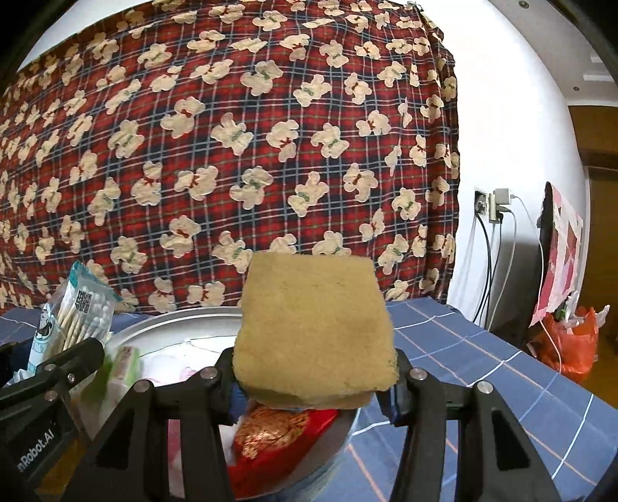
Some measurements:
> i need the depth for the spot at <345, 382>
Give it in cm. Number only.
6.8
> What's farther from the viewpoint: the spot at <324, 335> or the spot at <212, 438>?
spot at <324, 335>
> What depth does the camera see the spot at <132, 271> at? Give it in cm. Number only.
34.2
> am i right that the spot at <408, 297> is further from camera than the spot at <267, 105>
yes
